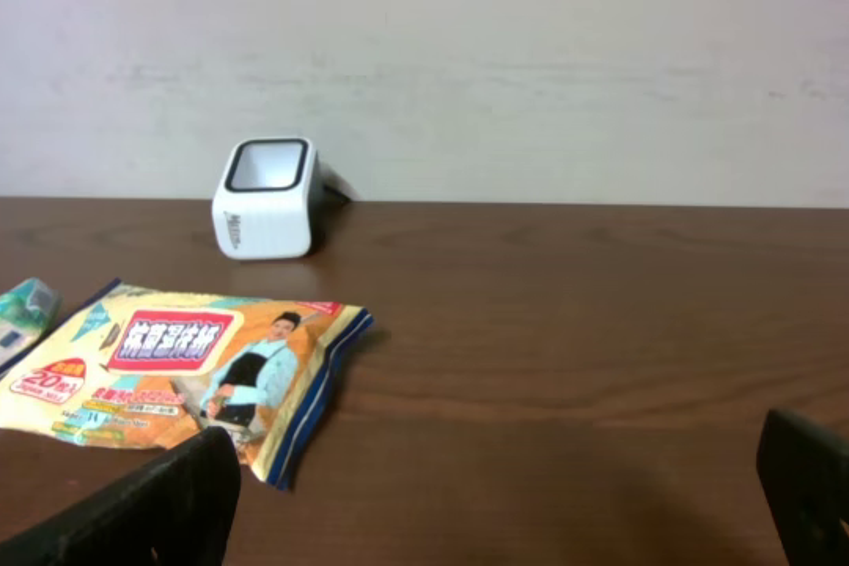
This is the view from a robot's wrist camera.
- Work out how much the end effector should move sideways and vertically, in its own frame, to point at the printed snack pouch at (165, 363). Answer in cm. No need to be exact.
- It's 20 centimetres left and 10 centimetres down in the gripper's frame.
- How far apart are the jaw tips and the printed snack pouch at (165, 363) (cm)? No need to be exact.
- That's about 29 centimetres.
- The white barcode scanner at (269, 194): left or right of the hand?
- Left, as far as I can tell.
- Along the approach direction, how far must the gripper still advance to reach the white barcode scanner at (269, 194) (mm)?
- Approximately 387 millimetres.
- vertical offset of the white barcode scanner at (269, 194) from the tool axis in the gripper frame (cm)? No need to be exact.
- It's 5 centimetres down in the gripper's frame.
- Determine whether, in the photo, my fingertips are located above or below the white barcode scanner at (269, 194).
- The fingertips appear below the white barcode scanner at (269, 194) in the photo.
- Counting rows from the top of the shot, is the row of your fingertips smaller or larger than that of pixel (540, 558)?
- The row number is smaller for the fingertips.
